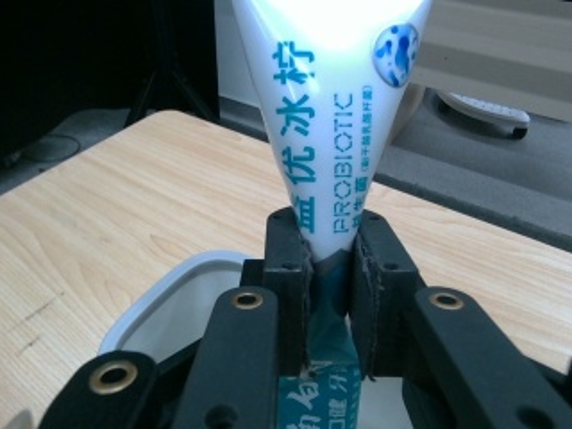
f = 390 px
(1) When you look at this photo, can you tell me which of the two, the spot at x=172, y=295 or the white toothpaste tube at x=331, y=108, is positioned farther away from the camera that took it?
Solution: The spot at x=172, y=295
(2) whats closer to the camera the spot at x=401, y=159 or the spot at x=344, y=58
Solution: The spot at x=344, y=58
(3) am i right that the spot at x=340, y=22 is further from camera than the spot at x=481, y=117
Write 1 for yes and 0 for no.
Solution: 0
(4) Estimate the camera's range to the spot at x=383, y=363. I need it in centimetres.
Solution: About 7.9 centimetres
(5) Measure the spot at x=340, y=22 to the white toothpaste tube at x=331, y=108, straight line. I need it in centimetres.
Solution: About 1.5 centimetres
